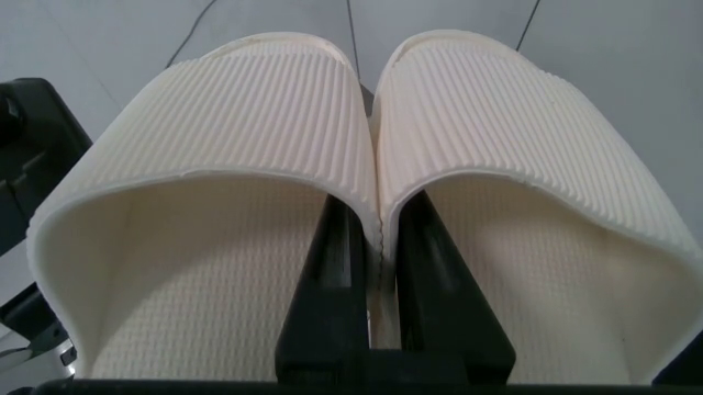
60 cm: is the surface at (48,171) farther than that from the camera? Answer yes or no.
No.
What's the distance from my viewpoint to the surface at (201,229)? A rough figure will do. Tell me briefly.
The surface at (201,229) sits 15 cm from the camera.
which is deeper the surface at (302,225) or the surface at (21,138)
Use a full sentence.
Seen from the camera, of the surface at (302,225) and the surface at (21,138) the further one is the surface at (21,138).
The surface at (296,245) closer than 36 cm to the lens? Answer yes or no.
Yes.
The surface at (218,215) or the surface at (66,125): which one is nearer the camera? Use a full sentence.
Of the surface at (218,215) and the surface at (66,125), the lower depth value goes to the surface at (218,215).
